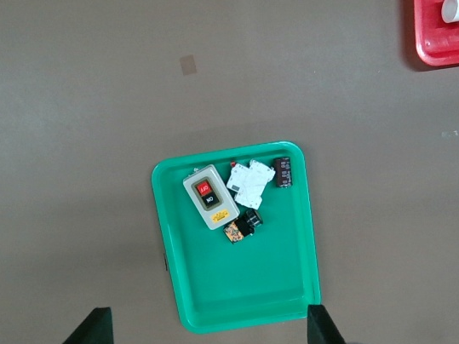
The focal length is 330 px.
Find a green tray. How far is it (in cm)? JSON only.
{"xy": [257, 281], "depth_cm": 62.5}
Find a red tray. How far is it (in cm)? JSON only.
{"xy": [440, 43], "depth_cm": 55.1}
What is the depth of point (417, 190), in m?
0.60
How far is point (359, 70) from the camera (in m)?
0.56
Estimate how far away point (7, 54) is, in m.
0.55
